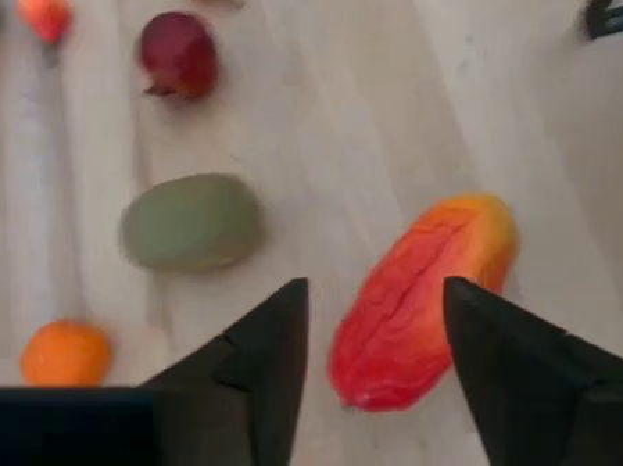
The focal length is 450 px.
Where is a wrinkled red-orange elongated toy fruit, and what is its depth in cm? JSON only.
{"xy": [390, 352], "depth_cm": 17.9}
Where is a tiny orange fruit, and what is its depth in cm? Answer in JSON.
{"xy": [67, 355], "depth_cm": 22.3}
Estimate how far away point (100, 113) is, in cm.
28.8
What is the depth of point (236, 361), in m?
0.06
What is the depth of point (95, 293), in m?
0.26
